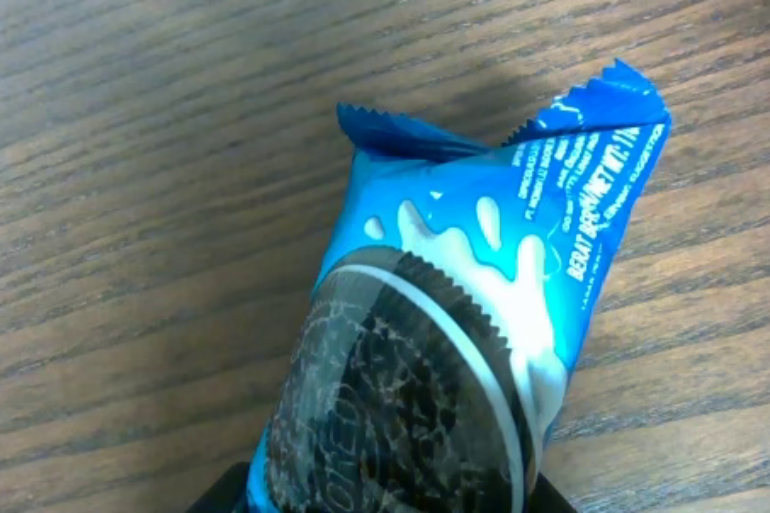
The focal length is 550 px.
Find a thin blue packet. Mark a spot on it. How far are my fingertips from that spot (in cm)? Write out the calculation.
Where the fingertips would meet: at (370, 495), depth ≈ 9.5 cm
Thin blue packet: at (480, 230), depth ≈ 7.5 cm
Ahead = object depth − fingertip depth = 7.5 − 9.5 = -2.0 cm
Right of the fingertips ≈ 1.5 cm
Down from the fingertips ≈ -4.3 cm
Distance = √(ahead² + right² + down²) = √((-2.0)² + 1.5² + (-4.3)²) = 5.0 cm
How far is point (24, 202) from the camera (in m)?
0.131
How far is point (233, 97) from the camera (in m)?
0.131
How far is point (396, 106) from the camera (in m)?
0.126
